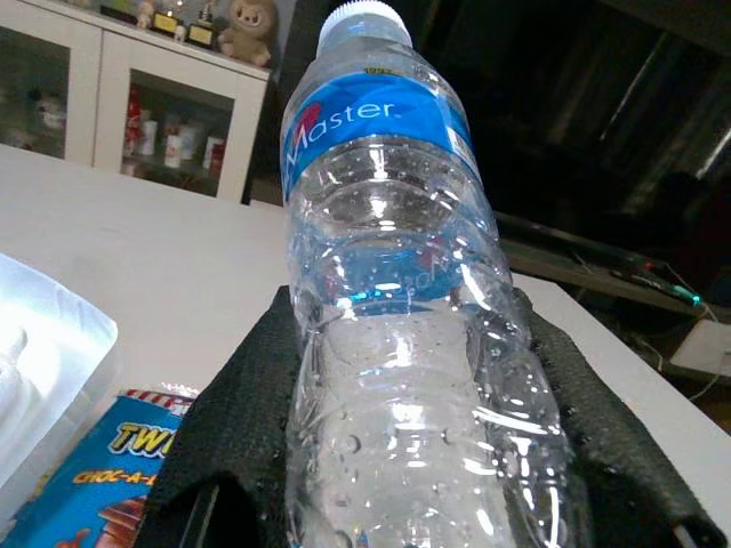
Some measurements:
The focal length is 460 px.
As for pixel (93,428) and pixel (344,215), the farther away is pixel (93,428).
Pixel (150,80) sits 1008 mm from the camera.
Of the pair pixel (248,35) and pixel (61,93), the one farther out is pixel (248,35).
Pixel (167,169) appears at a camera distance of 1114 mm.
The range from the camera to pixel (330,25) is 147 mm.
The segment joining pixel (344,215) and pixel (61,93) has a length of 1202 mm.
